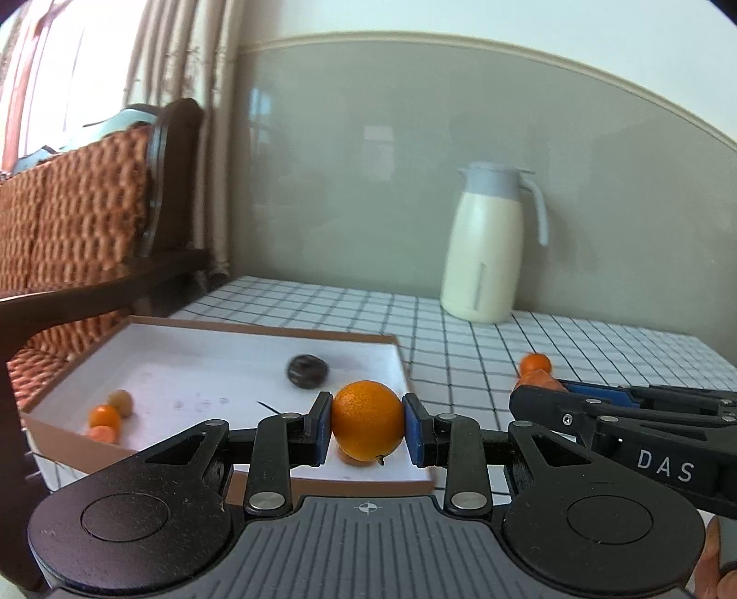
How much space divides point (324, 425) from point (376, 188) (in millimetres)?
626

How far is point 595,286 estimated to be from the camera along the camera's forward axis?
0.64 metres

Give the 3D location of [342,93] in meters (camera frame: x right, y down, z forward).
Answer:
(-0.055, -0.467, 0.608)

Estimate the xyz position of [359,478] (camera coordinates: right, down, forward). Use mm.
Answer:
(-7, 120, 240)

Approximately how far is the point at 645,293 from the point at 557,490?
0.84m

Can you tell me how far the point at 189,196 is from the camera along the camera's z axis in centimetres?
64.6

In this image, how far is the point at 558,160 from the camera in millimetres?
578

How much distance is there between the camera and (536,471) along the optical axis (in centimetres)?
6.7

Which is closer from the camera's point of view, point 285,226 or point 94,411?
point 94,411

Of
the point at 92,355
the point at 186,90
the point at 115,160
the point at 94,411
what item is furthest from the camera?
the point at 186,90

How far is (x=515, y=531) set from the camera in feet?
0.16

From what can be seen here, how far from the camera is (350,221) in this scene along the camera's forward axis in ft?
2.27

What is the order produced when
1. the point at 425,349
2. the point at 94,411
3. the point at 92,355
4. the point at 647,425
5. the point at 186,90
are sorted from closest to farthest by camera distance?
the point at 647,425 < the point at 94,411 < the point at 92,355 < the point at 425,349 < the point at 186,90

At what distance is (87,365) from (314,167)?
57.0 cm

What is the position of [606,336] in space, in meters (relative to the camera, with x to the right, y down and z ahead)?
(0.470, 0.036, 0.564)

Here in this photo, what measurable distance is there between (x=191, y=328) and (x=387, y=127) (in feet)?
1.74

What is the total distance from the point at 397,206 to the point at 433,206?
2.84 inches

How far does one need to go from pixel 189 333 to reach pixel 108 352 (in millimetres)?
104

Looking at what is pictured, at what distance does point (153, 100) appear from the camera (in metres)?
0.57

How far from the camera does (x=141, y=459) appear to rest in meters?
0.07

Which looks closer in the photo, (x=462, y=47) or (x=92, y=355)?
(x=92, y=355)

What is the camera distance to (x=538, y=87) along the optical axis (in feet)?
1.75

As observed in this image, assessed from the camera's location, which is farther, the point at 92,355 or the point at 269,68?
the point at 269,68
